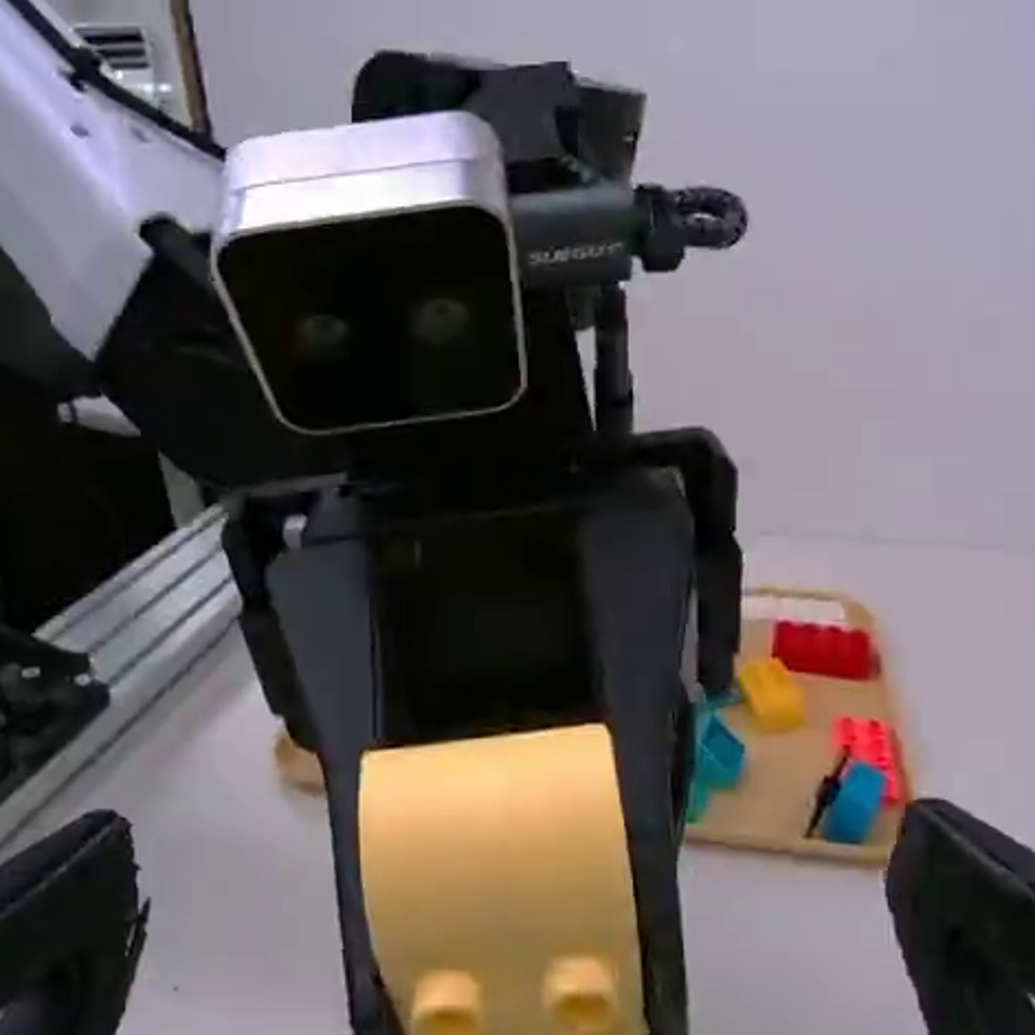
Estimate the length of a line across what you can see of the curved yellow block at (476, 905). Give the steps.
Physical size ~ 3.2 cm
Edges: (368, 918), (632, 887)
Size in pixels = sqrt((632 - 368)**2 + (918 - 887)**2) = 266 px
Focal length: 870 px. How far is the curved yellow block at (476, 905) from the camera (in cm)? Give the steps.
Distance from the camera = focal length * physical size / size in pixels = 870 * 3.2 / 266 = 10.5 cm
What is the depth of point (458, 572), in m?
0.162
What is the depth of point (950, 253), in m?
0.661
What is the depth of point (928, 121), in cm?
63.0
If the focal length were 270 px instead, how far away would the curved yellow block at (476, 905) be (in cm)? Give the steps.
Distance from the camera = focal length * physical size / size in pixels = 270 * 3.2 / 266 = 3.2 cm
